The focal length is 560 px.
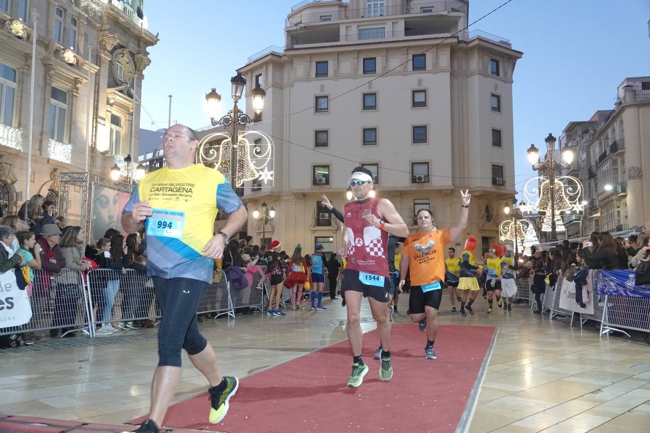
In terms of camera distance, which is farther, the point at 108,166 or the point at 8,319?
the point at 108,166

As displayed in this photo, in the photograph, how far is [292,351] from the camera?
774 centimetres

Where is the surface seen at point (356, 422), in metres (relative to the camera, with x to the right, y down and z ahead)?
(0.22, 1.49, 4.04)

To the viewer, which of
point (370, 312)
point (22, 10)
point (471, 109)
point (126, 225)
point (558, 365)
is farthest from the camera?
point (471, 109)

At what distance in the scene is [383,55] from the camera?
4106 cm

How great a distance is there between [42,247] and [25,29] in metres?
14.6

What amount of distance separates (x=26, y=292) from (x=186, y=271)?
6.00 meters

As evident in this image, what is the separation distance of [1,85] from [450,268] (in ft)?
54.5

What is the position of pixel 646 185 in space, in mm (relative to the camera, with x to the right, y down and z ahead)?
(26199, -2532, 45500)

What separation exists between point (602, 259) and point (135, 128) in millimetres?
23191

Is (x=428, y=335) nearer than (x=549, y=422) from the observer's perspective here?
No

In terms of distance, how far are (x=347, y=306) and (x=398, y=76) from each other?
1474 inches

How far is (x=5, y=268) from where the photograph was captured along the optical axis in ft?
25.1

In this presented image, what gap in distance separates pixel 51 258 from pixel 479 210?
116ft

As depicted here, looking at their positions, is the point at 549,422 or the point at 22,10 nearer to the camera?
the point at 549,422

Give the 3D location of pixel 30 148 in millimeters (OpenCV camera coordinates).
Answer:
(-10105, -2338, 19156)

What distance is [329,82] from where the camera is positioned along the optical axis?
41.6 m

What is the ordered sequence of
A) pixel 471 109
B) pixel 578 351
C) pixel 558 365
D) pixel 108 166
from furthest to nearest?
pixel 471 109 → pixel 108 166 → pixel 578 351 → pixel 558 365

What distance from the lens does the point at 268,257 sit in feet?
55.6

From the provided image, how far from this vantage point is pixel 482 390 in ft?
17.3

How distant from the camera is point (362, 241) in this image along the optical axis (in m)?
5.52

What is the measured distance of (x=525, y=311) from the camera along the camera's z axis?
16188 millimetres

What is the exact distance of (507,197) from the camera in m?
41.9
